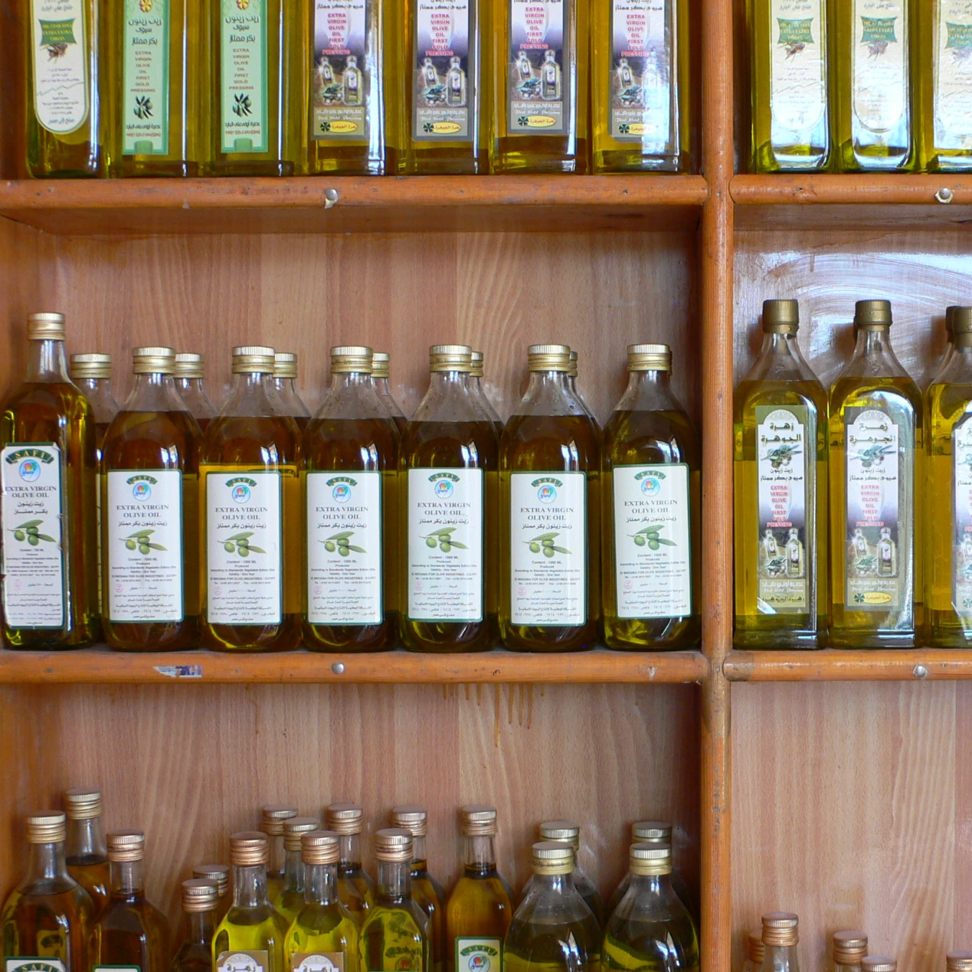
Question: Looking at this photo, what's the depth of the glass bottle of olive oil at [779, 495] (metres)? Round it. Digits only.
Answer: 1.6

Question: Need depth of pixel [652, 86] from the camera. (Unit: metres) Round it. Digits only.
Answer: 1.6

Question: What's the range from the camera to pixel [52, 184] (metres)? Round it. Digits only.
Answer: 1.6

Question: camera to pixel [832, 595] distance pls
(Unit: metres) Round it. Digits only.
Answer: 1.7

Question: Please report the distance between the lens and pixel [528, 963]. (Unit: metres) Round it. Digits only.
Answer: 1.6

Question: Please give distance of the glass bottle of olive oil at [779, 495] from pixel [528, 963]. (Unit: metres) Round it. Digits only.
Answer: 0.5

Question: So how far is pixel [652, 86] from pixel [52, 184] (metres)? Round it. Digits only.
Answer: 0.5

